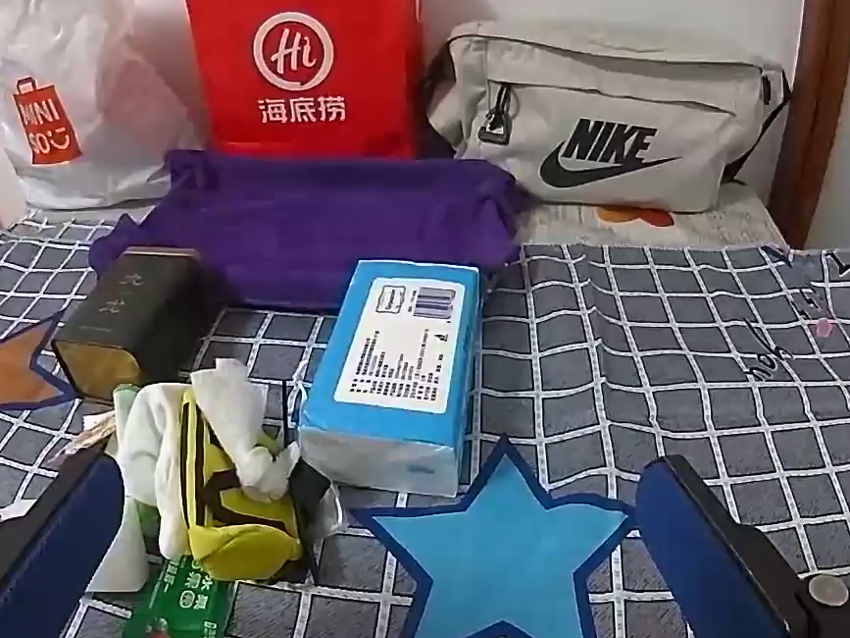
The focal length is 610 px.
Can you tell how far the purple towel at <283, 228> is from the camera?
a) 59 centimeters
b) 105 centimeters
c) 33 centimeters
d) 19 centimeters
a) 59 centimeters
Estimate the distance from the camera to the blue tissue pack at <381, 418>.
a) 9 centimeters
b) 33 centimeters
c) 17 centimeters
b) 33 centimeters
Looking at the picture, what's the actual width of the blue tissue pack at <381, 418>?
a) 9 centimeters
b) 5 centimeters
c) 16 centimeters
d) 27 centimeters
a) 9 centimeters
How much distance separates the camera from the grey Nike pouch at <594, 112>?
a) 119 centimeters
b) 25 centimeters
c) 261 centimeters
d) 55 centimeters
d) 55 centimeters
